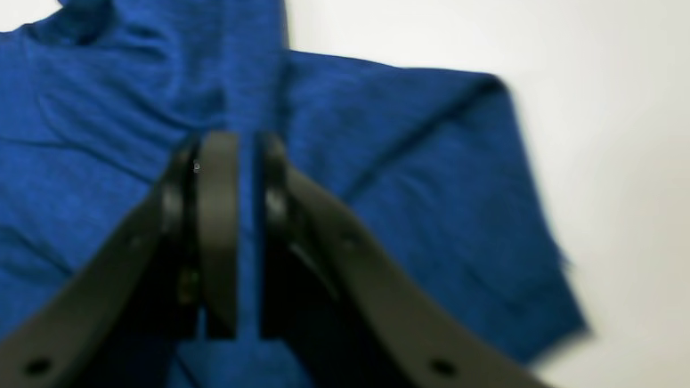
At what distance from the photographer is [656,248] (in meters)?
0.179

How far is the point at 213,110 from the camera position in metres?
0.225

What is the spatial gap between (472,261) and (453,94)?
64mm

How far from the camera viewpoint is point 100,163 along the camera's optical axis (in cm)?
23.1

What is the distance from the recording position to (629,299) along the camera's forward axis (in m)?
0.179

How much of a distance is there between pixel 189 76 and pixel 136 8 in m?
0.051

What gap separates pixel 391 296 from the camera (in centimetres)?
7.4

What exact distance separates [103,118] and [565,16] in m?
0.208

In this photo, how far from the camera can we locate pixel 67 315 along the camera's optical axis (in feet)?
0.206

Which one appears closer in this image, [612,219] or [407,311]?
[407,311]

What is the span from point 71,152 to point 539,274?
0.223m

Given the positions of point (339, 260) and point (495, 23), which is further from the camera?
point (495, 23)

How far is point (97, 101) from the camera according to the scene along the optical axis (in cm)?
23.4

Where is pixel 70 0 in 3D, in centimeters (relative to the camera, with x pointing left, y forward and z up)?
(15.0, 24.7, 10.7)

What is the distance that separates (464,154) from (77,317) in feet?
0.521

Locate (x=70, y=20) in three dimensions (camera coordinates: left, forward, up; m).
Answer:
(0.151, 0.248, 0.096)

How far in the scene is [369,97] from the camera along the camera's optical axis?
203 mm

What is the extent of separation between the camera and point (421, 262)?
181 millimetres

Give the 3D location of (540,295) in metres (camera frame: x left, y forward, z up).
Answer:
(-0.067, 0.185, -0.036)

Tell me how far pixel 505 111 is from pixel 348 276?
0.460 feet
